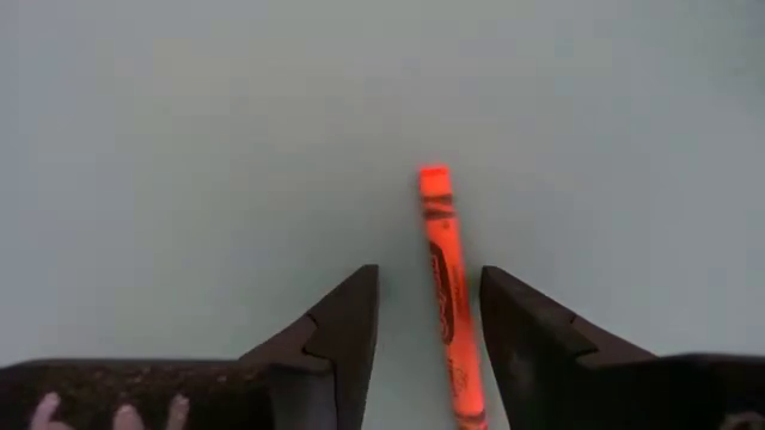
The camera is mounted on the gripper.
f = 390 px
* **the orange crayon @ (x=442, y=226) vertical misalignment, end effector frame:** 20 mm up
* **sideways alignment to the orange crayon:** 3 mm right
